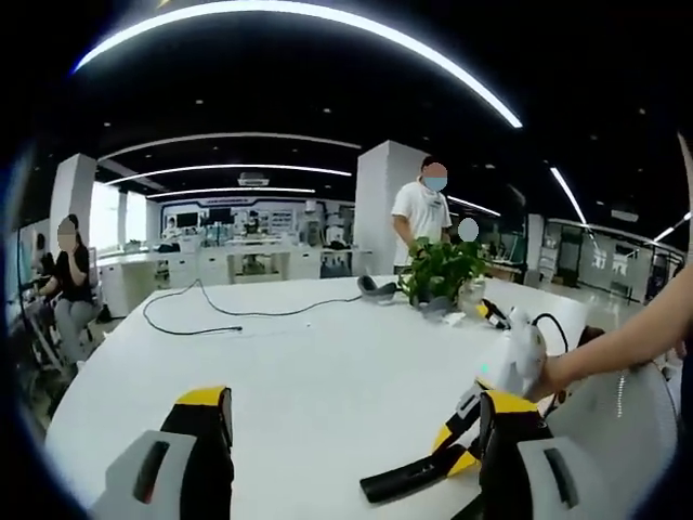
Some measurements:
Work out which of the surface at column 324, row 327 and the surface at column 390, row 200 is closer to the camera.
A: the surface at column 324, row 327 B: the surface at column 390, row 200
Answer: A
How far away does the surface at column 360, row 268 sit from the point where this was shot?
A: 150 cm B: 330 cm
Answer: B
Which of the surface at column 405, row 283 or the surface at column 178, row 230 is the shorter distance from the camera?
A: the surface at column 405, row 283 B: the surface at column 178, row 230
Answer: A
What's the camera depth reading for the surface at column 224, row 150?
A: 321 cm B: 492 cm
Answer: A
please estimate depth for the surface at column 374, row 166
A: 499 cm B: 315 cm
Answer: B
